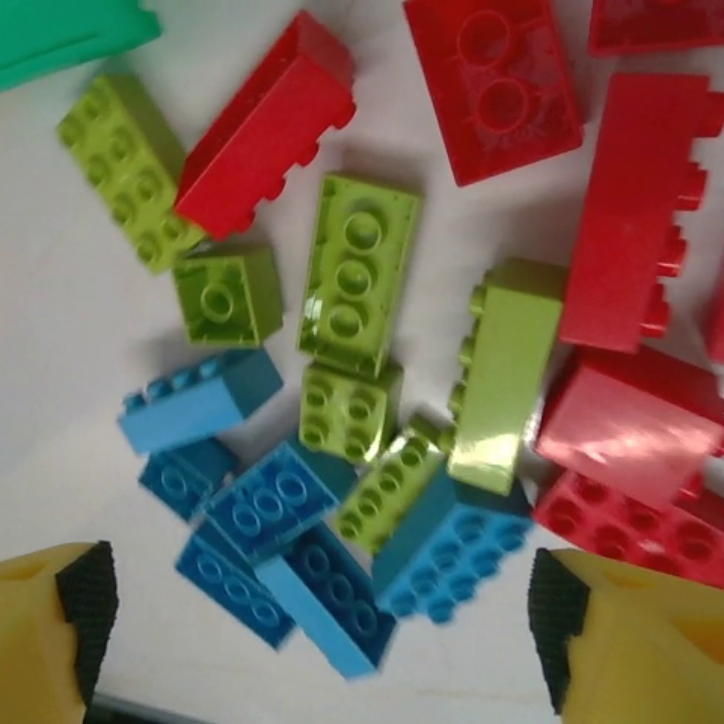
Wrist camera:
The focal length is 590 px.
### Seen from the camera, is the motion left or right when the hand shifts sideways from where the lime brick at pixel [230, 290] is to where the lime green lego at pixel [367, 219] is?
[1] right
[2] left
[1] right

### If the frame were rotated by two half-turns, where would the lime green lego at pixel [367, 219] sit relative to the lime brick at pixel [230, 290], right or left?
[1] left
[2] right
[2] right

